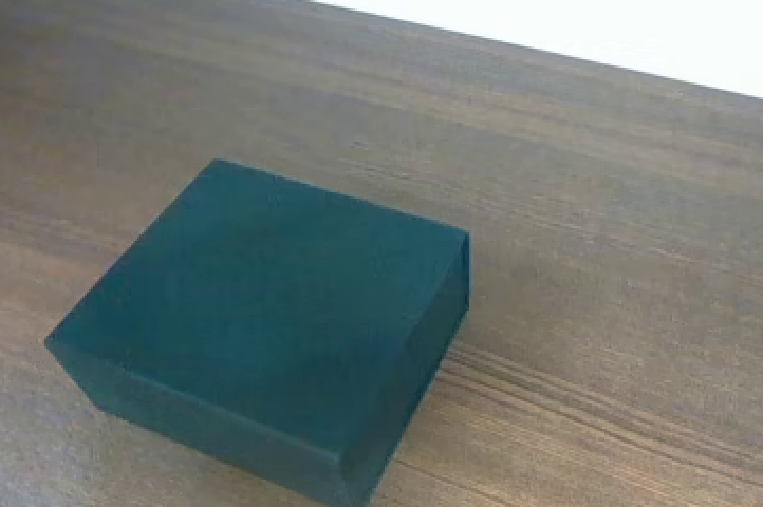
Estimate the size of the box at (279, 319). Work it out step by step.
True size ≈ 21.5 cm
Edge pixels: (124, 254), (428, 382)
Size in the image = √((428 − 124)² + (382 − 254)²) = 330 px
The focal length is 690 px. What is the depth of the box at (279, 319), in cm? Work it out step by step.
Distance from the camera = focal length × true size / size in the image = 690 × 21.5 / 330 = 45.0 cm
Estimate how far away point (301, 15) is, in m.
0.77
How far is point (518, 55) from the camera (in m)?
0.72
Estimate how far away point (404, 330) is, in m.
0.41
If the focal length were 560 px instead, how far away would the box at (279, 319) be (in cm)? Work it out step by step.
Distance from the camera = focal length × true size / size in the image = 560 × 21.5 / 330 = 36.5 cm
